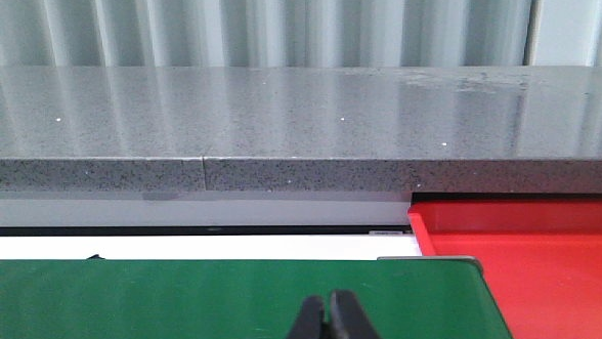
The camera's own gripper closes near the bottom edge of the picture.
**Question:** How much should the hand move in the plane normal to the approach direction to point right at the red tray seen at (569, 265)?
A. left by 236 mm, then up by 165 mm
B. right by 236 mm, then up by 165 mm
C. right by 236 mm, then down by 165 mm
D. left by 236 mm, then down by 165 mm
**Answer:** C. right by 236 mm, then down by 165 mm

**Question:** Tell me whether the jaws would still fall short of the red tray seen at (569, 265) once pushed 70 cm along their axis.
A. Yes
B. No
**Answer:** B. No

